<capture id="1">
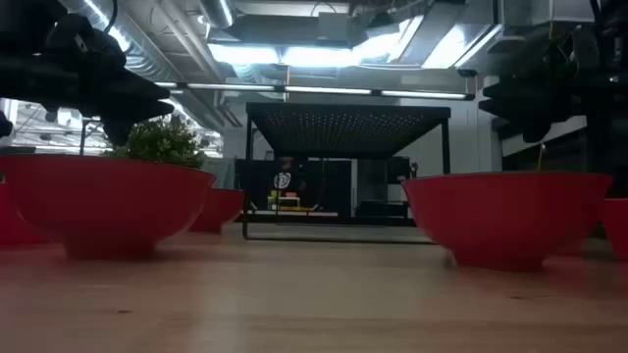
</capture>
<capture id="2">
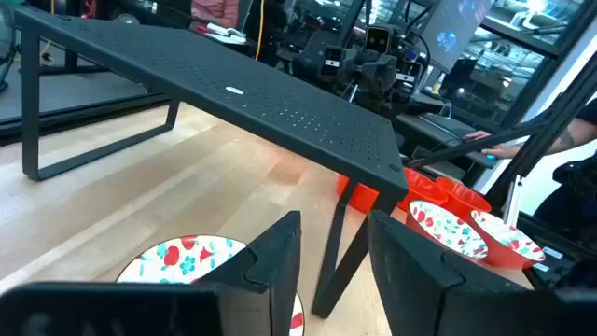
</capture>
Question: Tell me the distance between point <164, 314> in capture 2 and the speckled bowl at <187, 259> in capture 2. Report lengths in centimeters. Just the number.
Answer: 21.4

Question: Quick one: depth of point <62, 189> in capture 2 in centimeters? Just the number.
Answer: 29.2

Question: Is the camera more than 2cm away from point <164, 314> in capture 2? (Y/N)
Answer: Y

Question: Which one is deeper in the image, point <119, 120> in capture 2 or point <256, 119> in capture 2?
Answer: point <119, 120> in capture 2

